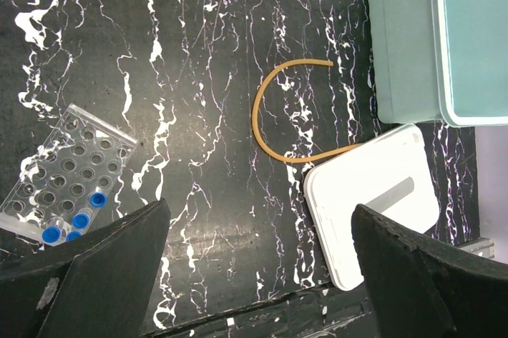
**Imagine arms parked at each side of the frame. Which arm, left or right, would need to stretch less to reach the tube rack at column 65, row 166? Answer in JSON.**
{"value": "left"}

**If the camera rolled a full turn around its lens axis, which side of the image would the tube rack at column 65, row 166 be on, left or right? Answer in JSON.**
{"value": "left"}

**Gust hitting the white lid at column 358, row 179 on its centre-facing side: would it move left or right in the photo? Answer in JSON.**
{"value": "right"}

